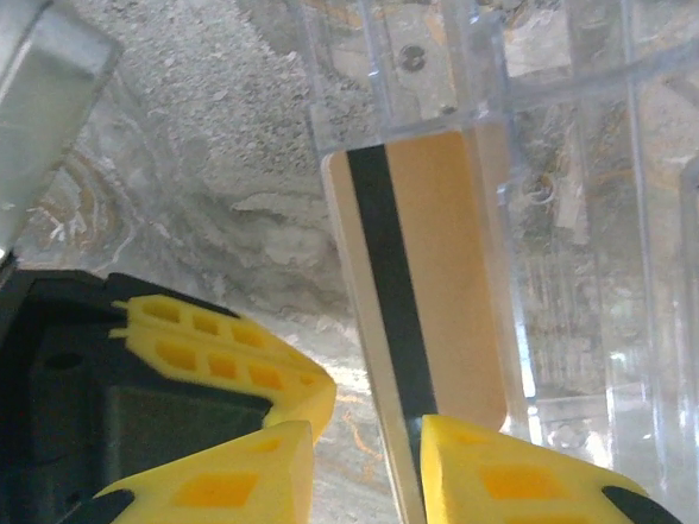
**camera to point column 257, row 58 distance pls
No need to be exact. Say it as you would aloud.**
sixteen centimetres

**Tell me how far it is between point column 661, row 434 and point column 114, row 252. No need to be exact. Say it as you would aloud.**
twenty-two centimetres

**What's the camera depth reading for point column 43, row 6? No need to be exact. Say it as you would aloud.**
seven centimetres

